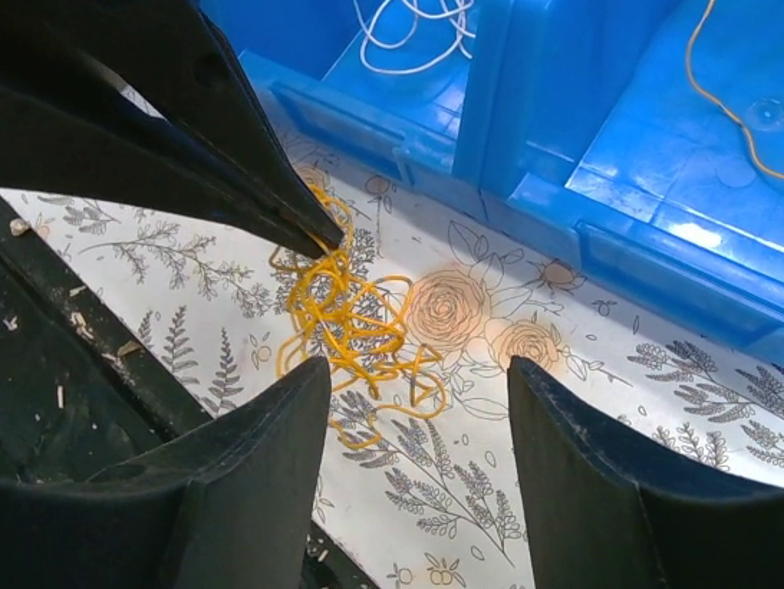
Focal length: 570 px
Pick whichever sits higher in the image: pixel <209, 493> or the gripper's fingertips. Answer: In the image, the gripper's fingertips appear higher than pixel <209, 493>.
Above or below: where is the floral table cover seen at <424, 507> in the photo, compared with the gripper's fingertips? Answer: In the photo, the floral table cover seen at <424, 507> is below the gripper's fingertips.
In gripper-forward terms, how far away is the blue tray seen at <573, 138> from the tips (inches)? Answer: About 4.9 in, forward only.
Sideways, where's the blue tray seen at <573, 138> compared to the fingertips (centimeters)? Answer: Best guess: 6.5 cm right.
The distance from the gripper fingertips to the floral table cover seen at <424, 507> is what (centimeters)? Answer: Around 10.7 cm, I'd say.
